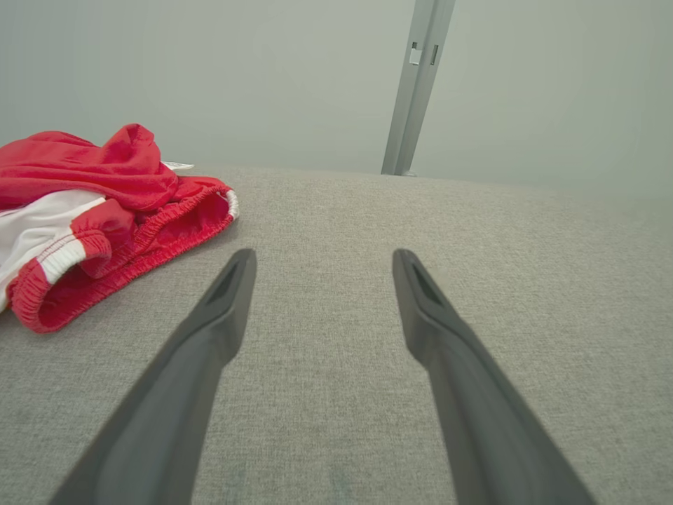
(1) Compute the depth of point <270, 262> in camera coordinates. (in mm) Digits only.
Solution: 273
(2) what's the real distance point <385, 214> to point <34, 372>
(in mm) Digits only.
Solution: 303
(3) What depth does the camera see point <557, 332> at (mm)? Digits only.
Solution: 253
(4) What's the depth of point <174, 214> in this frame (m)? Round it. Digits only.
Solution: 0.27
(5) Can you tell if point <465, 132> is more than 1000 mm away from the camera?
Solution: No
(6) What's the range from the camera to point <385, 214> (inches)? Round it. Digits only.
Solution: 14
